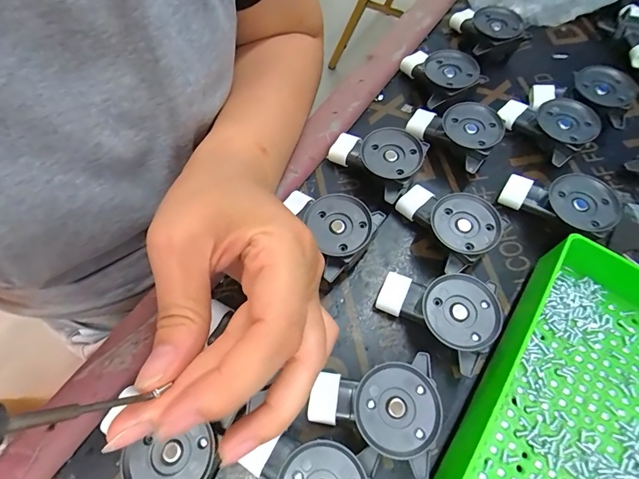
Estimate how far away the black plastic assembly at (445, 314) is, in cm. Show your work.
Endpoints: (388, 273), (489, 350)
Physical size ≈ 7.6 cm
Apparent size = √((489 − 388)² + (350 − 273)²) = 127 px
Focal length ≈ 350 px
Depth = focal length × physical size / apparent size = 350 × 7.6 / 127 = 20.9 cm
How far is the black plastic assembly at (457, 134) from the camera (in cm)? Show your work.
Endpoints: (418, 108), (488, 156)
Physical size ≈ 6.5 cm
Apparent size = √((488 − 418)² + (156 − 108)²) = 85 px
Depth = focal length × physical size / apparent size = 350 × 6.5 / 85 = 26.8 cm
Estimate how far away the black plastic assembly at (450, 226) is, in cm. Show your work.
Endpoints: (414, 185), (475, 262)
Physical size ≈ 6.6 cm
Apparent size = √((475 − 414)² + (262 − 185)²) = 98 px
Depth = focal length × physical size / apparent size = 350 × 6.6 / 98 = 23.6 cm
